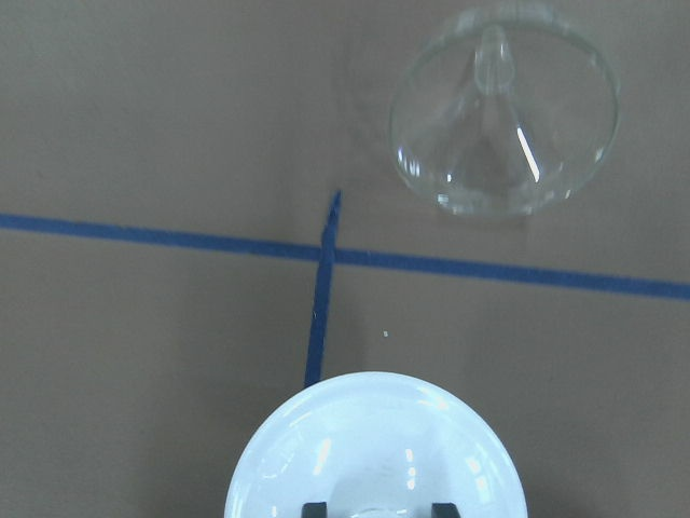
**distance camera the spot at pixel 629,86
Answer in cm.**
About 30.9 centimeters.

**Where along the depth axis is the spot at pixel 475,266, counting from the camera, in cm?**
About 30.1 centimeters.

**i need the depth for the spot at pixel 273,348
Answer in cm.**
About 30.4 centimeters.

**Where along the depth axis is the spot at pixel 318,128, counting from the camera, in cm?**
About 32.1 centimeters.

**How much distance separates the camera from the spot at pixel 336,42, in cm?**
About 32.7 centimeters.

